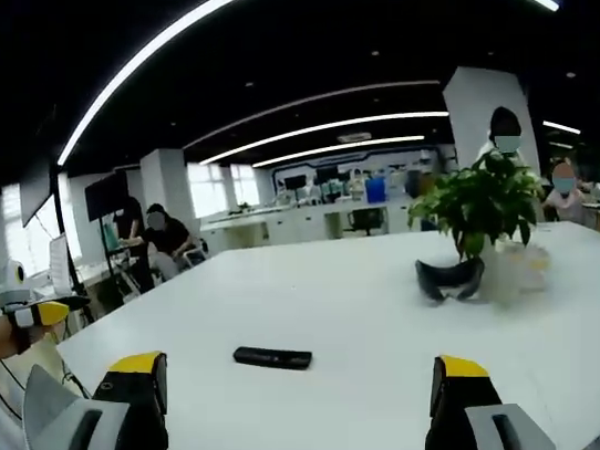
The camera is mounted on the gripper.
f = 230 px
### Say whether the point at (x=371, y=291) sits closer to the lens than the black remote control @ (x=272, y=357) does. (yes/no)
No.

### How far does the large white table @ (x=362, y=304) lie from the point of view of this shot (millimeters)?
The depth is 511 millimeters.

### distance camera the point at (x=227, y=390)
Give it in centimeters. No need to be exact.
Roughly 29 centimeters from the viewpoint.

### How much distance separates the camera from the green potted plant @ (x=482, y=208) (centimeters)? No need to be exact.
About 38 centimeters.

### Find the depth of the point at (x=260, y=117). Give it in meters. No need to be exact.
It's 3.69 meters away.

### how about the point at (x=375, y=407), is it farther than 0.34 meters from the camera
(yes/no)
No.

